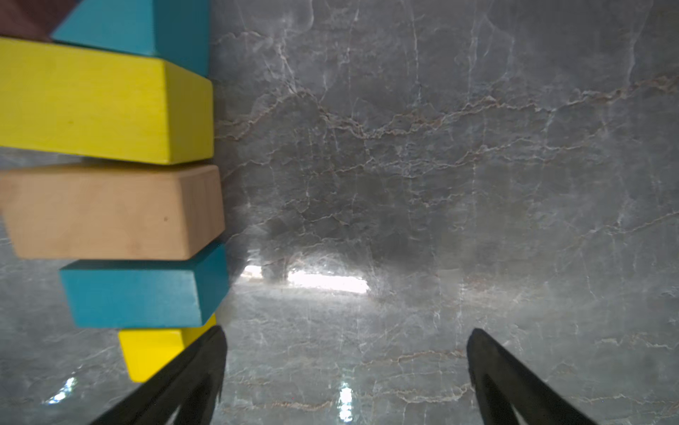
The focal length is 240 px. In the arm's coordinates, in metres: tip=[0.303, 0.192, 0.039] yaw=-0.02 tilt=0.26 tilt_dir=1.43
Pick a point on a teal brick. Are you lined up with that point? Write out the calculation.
Teal brick: pixel (119, 294)
Where the gripper would land: (342, 298)
Error right in the image ≈ -0.088 m
Error up in the image ≈ 0.017 m
Image right, in the arm's axes = (cos(yaw), sin(yaw)) = (cos(-0.02), sin(-0.02)) = (1.000, -0.020)
Image up, in the arm's axes = (-sin(yaw), cos(yaw)) = (0.020, 1.000)
Move = error right * image right + error up * image up = -0.088 * (1.000, -0.020) + 0.017 * (0.020, 1.000) = (-0.088, 0.019) m
New position = tip + move = (0.303, 0.192) + (-0.088, 0.019) = (0.215, 0.211) m
Distance to move = sqrt((-0.088)^2 + 0.019^2) = 0.090 m
Lined up (within 0.02 m)? 0.090 >= 0.02, so no
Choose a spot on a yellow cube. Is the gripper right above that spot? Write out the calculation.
Yellow cube: pixel (88, 102)
Where the gripper would land: (342, 298)
Error right in the image ≈ -0.080 m
Error up in the image ≈ 0.082 m
Image right, in the arm's axes = (cos(yaw), sin(yaw)) = (cos(-0.02), sin(-0.02)) = (1.000, -0.020)
Image up, in the arm's axes = (-sin(yaw), cos(yaw)) = (0.020, 1.000)
Move = error right * image right + error up * image up = -0.080 * (1.000, -0.020) + 0.082 * (0.020, 1.000) = (-0.078, 0.084) m
New position = tip + move = (0.303, 0.192) + (-0.078, 0.084) = (0.225, 0.276) m
Distance to move = sqrt((-0.078)^2 + 0.084^2) = 0.115 m
Lined up (within 0.02 m)? 0.115 >= 0.02, so no
